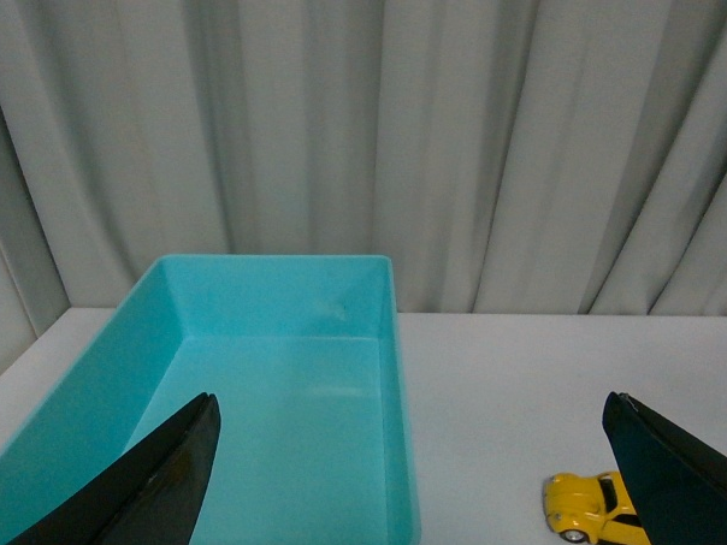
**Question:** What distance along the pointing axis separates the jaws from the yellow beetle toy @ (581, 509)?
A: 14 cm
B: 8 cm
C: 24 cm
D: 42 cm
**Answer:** A

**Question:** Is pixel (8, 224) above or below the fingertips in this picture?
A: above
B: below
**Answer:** A

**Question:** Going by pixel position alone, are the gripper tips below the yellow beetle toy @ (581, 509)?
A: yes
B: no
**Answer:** B

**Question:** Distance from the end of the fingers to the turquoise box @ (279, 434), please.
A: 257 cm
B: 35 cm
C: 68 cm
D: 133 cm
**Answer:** B

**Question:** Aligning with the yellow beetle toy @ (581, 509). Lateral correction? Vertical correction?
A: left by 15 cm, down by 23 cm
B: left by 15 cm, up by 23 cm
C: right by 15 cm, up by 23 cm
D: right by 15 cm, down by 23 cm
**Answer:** D

